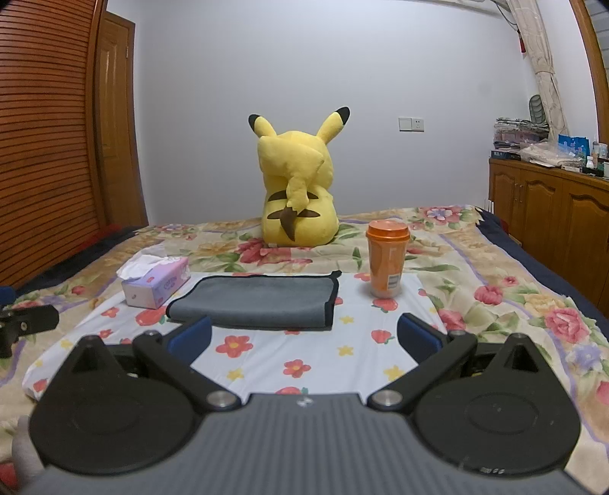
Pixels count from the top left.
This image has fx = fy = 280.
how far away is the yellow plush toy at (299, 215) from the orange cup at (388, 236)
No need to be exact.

~38 cm

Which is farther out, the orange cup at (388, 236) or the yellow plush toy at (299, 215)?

The yellow plush toy

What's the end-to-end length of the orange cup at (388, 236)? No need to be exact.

~14 cm

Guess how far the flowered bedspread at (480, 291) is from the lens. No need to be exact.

~52 cm

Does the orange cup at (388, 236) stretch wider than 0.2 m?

No

